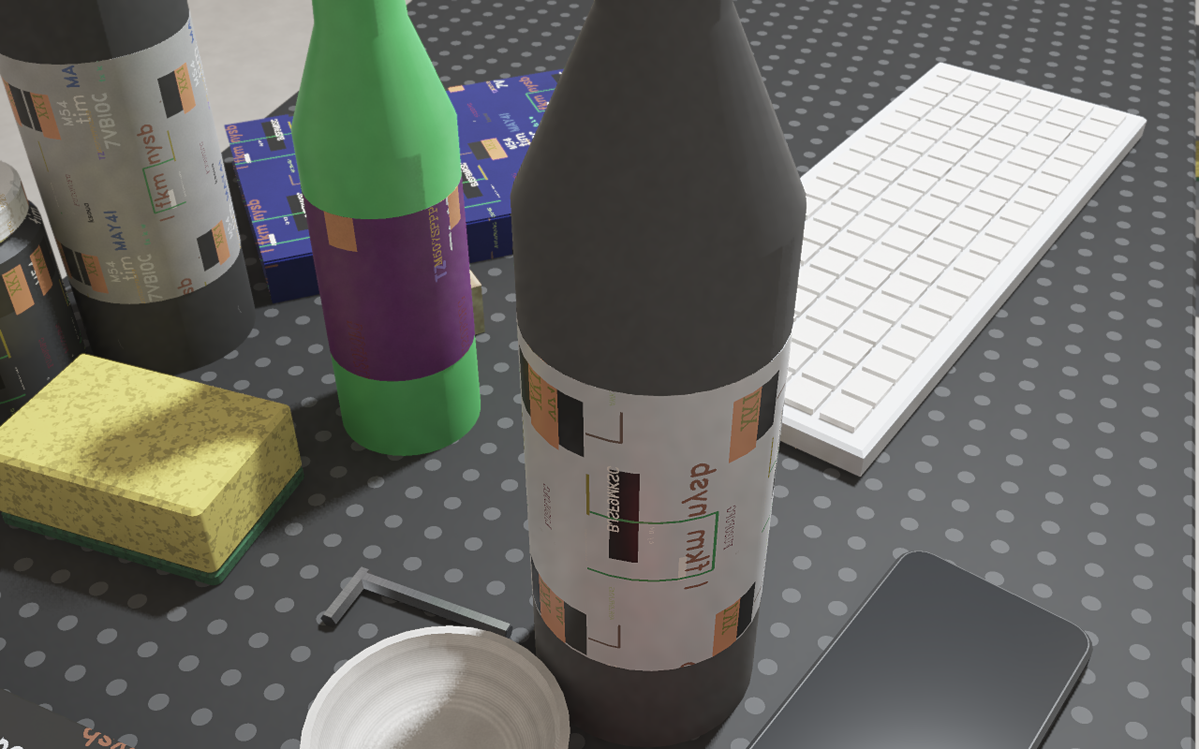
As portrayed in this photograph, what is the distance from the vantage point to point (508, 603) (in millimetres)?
453

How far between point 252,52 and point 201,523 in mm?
2176

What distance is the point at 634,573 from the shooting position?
35.2 cm

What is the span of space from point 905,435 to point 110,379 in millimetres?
327

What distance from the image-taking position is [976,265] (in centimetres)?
59.3

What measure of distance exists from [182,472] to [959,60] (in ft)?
1.910

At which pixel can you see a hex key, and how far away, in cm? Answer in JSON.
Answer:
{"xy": [411, 600], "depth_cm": 44.8}

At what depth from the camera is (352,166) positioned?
1.409ft

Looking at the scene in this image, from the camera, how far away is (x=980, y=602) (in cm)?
44.1

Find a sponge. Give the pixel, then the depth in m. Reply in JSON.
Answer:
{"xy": [148, 467], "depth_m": 0.452}

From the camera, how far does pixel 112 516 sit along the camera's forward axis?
45.3 centimetres

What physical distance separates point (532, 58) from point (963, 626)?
0.513 meters

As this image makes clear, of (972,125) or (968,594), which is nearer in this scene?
(968,594)

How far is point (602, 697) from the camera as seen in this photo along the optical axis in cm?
39.3

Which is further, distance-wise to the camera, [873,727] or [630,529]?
[873,727]

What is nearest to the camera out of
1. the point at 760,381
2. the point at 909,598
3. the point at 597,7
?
the point at 597,7

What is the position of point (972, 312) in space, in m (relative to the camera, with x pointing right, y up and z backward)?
(0.172, 0.029, -0.569)

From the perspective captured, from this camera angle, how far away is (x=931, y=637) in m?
0.429

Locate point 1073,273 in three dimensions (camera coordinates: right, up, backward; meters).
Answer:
(0.237, 0.050, -0.617)
